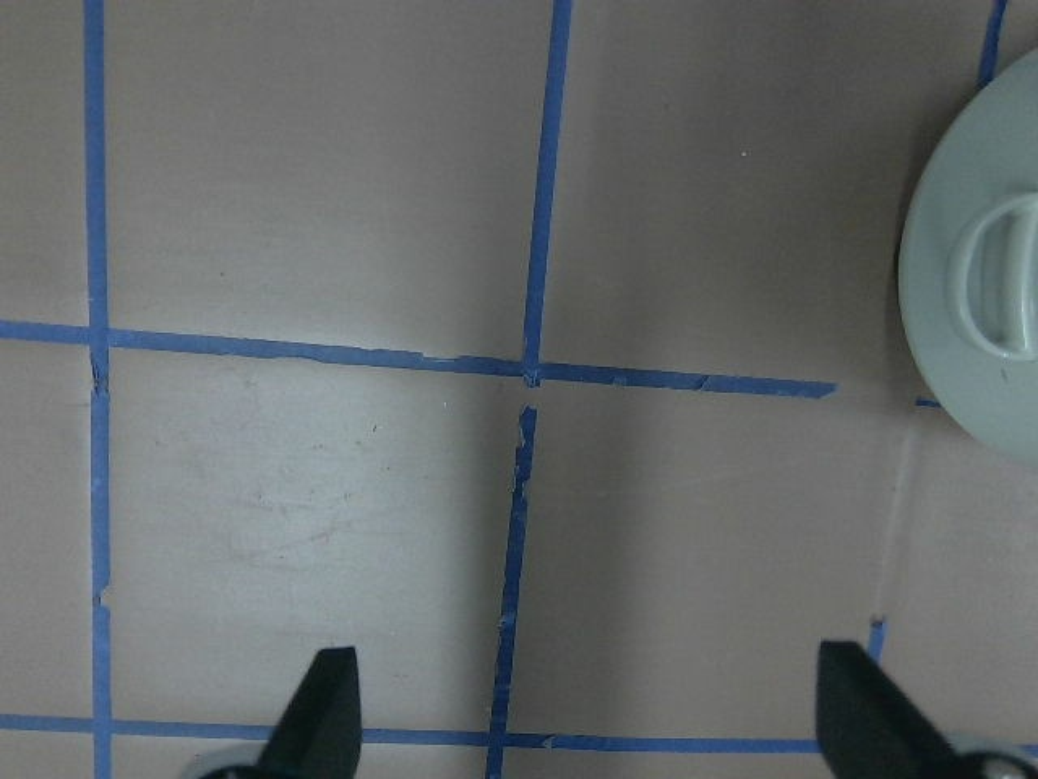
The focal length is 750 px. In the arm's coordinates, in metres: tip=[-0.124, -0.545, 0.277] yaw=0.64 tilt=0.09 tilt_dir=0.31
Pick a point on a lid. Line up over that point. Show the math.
Lid: pixel (970, 228)
Where the gripper would land: (505, 422)
Error right in the image ≈ 0.193 m
Error up in the image ≈ 0.100 m
Image right, in the arm's axes = (cos(yaw), sin(yaw)) = (cos(0.64), sin(0.64)) = (0.802, 0.597)
Image up, in the arm's axes = (-sin(yaw), cos(yaw)) = (-0.597, 0.802)
Move = error right · image right + error up · image up = 0.193 · (0.802, 0.597) + 0.100 · (-0.597, 0.802) = (0.095, 0.195) m
New position = tip + move = (-0.124, -0.545) + (0.095, 0.195) = (-0.029, -0.350) m
Distance to move = √(0.095² + 0.195²) = 0.217 m
Lined up before moving (within 0.02 m)? 0.217 ≥ 0.02, so no
